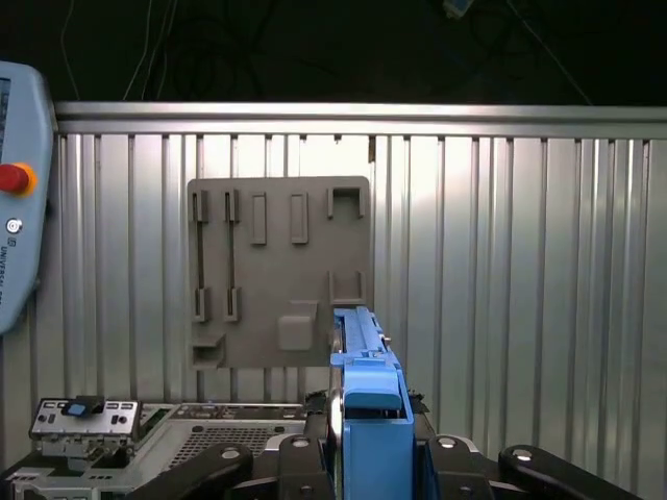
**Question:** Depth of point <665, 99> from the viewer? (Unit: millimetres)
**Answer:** 1278

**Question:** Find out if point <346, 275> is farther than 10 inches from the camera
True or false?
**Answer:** True

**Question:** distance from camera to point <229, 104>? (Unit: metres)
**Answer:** 0.471

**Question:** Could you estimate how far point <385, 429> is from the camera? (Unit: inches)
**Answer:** 4.8

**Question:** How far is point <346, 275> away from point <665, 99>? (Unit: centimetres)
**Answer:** 140.3

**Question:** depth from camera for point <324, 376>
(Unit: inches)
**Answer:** 18.9

